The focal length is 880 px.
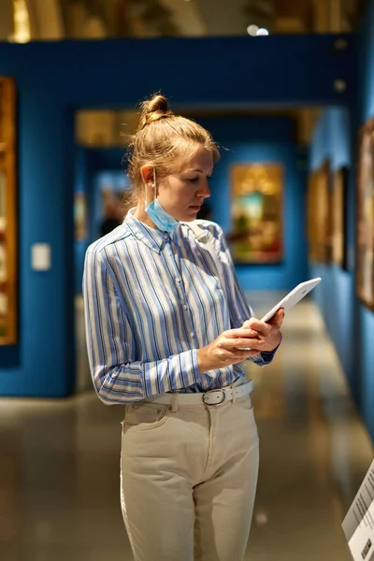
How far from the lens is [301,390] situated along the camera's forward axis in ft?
28.7

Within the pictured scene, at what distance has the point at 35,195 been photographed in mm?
8273

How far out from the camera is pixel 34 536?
4.52 meters

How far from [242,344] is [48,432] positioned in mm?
5113

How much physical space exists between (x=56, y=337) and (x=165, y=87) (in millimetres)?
2555

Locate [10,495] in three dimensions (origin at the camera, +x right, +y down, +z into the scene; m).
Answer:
(-1.06, 1.29, 5.25)

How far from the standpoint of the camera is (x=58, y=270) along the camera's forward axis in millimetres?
8312

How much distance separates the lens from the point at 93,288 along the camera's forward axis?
220cm

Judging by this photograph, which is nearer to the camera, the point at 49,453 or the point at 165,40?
the point at 49,453

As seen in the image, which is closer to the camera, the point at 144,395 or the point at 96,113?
the point at 144,395

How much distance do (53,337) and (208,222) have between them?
6.00 meters

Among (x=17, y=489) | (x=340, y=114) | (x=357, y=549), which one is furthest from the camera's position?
(x=340, y=114)

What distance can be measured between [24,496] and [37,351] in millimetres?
3148

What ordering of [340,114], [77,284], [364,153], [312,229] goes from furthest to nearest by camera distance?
[77,284], [312,229], [340,114], [364,153]

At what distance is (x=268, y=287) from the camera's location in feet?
70.0

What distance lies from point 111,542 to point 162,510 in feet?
7.63

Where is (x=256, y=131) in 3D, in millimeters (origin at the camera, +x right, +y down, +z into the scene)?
(1686, -3609, 21188)

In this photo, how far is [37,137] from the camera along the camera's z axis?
8281 mm

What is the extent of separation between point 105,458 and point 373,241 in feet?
8.08

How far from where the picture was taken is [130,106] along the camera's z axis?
8344 mm

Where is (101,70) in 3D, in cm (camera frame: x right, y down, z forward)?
(-80, -197, 820)

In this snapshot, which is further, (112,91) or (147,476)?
(112,91)

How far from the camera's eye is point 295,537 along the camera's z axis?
445 centimetres
